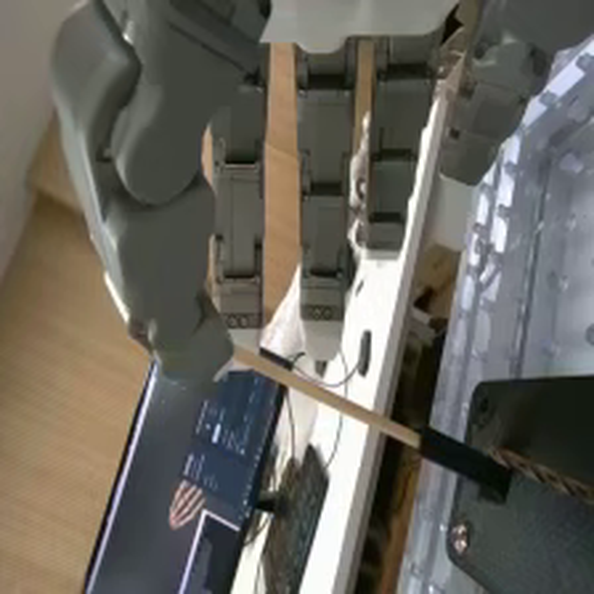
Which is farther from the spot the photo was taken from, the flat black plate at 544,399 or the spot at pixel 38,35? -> spot at pixel 38,35
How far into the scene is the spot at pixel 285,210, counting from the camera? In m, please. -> 2.55
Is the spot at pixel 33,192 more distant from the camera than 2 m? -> yes
